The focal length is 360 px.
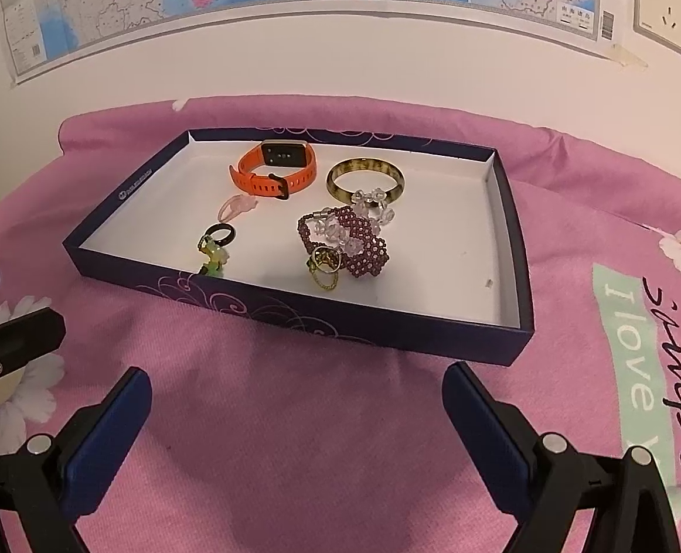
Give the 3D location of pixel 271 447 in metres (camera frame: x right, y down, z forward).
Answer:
(-0.029, 0.076, 0.144)

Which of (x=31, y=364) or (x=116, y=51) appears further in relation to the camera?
(x=116, y=51)

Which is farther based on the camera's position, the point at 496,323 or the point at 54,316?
the point at 496,323

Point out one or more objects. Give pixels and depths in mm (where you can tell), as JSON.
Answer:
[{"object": "tray", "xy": [293, 313], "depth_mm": 178}, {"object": "watch", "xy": [276, 170]}]

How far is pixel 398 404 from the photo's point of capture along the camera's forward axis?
0.523ft

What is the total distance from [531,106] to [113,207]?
397 mm

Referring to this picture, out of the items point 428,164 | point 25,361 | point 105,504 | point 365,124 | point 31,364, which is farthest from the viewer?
point 365,124

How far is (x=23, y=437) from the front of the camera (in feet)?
0.414

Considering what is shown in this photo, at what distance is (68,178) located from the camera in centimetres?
34.6

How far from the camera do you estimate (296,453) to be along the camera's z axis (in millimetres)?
142

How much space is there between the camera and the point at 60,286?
211 millimetres

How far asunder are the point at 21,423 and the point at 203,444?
0.119m

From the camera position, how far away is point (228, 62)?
34.5 centimetres

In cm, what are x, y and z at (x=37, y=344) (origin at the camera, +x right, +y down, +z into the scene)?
(-11.4, 2.7, 9.9)

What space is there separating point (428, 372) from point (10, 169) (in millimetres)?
1021

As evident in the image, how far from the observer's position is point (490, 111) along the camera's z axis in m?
0.314

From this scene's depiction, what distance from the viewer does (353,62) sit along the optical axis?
319mm

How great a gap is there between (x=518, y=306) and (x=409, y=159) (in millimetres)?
168
